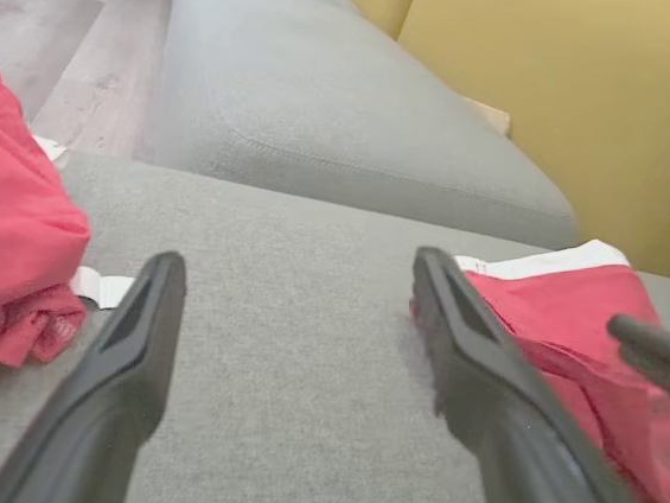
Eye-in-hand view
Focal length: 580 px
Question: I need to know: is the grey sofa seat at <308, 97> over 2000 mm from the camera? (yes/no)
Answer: No.

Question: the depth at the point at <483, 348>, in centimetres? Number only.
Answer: 8.2

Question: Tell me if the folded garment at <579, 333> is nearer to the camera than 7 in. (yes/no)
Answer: No.

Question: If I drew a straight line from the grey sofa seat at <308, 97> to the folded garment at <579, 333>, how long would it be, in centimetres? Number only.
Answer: 51.4

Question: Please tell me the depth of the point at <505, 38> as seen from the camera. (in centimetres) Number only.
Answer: 117.9

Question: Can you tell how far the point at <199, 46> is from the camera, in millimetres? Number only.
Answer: 903

